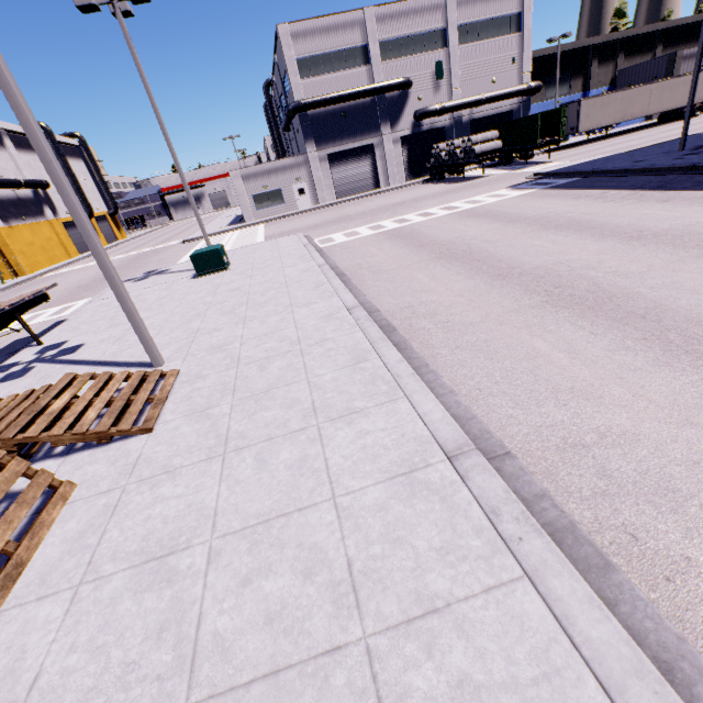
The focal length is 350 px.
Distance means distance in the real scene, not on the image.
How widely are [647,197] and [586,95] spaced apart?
5273 cm

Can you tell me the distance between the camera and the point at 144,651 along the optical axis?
268 centimetres

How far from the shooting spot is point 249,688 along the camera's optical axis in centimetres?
235

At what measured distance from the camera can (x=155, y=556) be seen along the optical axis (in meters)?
3.41

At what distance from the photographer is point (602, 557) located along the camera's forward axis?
276 cm

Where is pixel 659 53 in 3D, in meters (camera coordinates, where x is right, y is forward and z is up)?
(42.49, 48.47, 41.12)

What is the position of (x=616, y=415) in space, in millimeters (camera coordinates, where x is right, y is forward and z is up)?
(3063, 4059, -742)

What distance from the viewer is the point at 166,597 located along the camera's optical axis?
3025 mm

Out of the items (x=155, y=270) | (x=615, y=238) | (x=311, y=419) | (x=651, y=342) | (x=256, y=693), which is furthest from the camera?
(x=155, y=270)

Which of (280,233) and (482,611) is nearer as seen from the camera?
(482,611)

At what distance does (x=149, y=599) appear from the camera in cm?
304

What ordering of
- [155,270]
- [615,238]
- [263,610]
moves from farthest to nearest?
[155,270]
[615,238]
[263,610]

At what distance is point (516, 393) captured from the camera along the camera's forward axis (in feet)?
15.6

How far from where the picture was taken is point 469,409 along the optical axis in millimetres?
4586

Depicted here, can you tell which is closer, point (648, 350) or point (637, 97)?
point (648, 350)

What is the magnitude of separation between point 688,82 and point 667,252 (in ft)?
144

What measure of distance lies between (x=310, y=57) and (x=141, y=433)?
39.4 meters

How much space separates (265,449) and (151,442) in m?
1.97

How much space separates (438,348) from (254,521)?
4109 millimetres

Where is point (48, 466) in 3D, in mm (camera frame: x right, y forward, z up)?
(-4432, 5148, -1681)

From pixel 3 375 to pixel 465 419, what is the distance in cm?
1183

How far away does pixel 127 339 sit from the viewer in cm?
980

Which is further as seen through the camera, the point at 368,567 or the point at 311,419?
the point at 311,419
